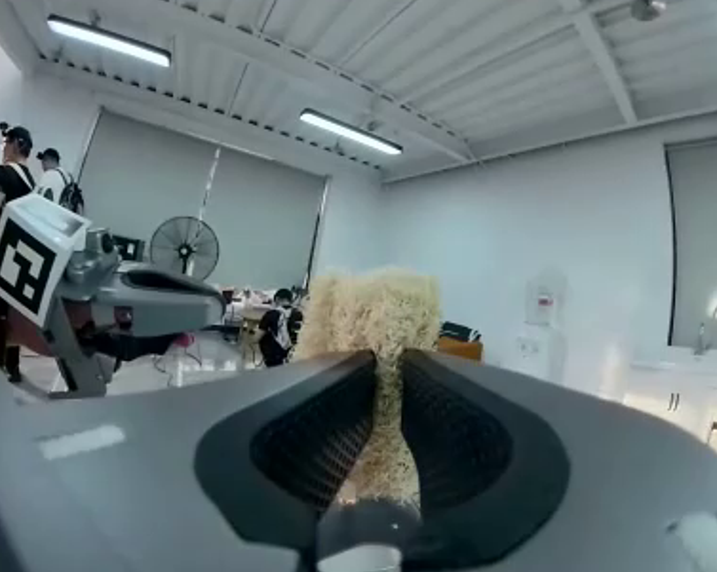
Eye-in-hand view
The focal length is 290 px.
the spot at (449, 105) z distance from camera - 2137 millimetres.
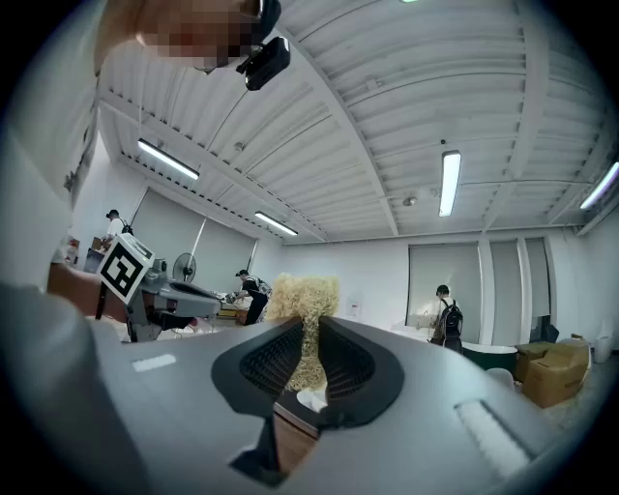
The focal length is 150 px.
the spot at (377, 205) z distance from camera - 2290 millimetres.
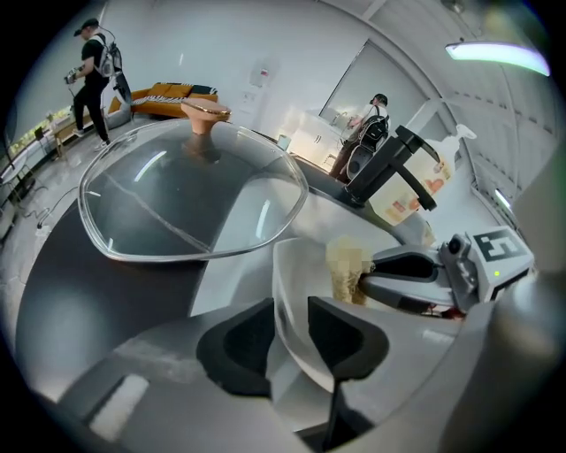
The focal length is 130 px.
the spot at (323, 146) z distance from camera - 1773 millimetres.
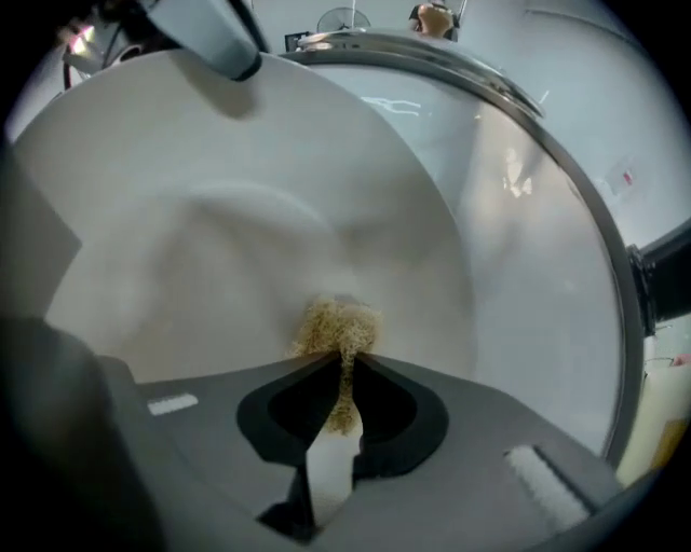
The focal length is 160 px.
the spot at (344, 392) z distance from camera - 104 millimetres.
